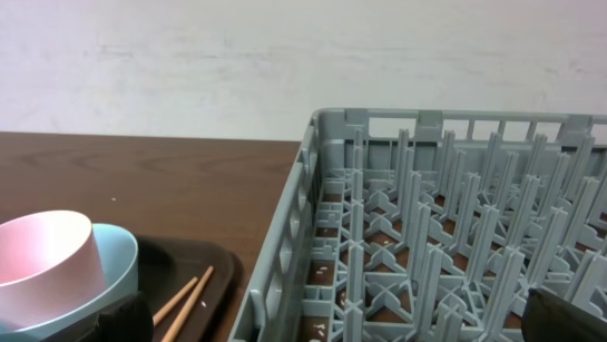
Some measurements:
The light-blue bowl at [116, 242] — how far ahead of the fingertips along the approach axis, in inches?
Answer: 7.7
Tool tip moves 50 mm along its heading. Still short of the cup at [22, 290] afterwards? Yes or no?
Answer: Yes.
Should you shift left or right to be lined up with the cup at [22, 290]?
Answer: left
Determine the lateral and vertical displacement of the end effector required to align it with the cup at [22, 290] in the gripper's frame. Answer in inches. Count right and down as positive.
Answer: -7.6, 3.0
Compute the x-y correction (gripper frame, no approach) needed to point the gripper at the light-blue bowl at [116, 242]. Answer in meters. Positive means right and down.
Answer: -0.199, 0.103
